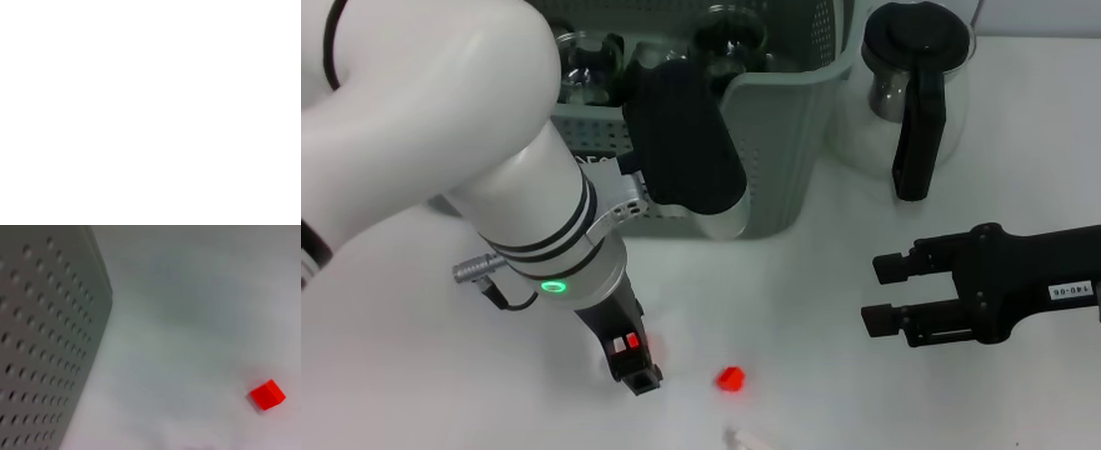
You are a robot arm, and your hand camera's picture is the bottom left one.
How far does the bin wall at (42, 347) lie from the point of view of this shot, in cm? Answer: Maybe 12.9cm.
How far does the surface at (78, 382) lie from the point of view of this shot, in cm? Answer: Maybe 18.7cm.
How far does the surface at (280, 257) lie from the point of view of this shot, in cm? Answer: Maybe 22.8cm.
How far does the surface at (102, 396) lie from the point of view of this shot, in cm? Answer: Maybe 21.2cm.
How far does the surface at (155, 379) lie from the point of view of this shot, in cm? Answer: Maybe 21.2cm.
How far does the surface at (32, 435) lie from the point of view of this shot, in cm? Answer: Maybe 14.7cm.
